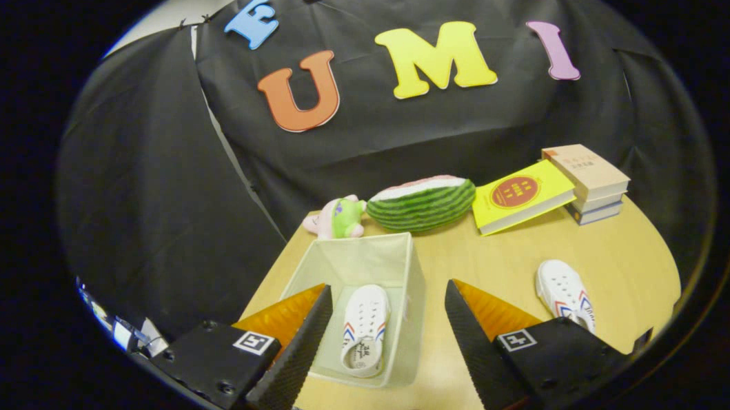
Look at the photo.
The green striped plush toy — how long is it? Tell me briefly.
Somewhere around 0.283 m.

Ranking the green striped plush toy and the white canvas shoe at (367, 313) by distance from the camera, which comes out farther? Tell me briefly.
The green striped plush toy is further away.

distance the white canvas shoe at (367, 313) and the green striped plush toy at (416, 207)
Tell me briefly.
Roughly 0.298 m in a straight line.

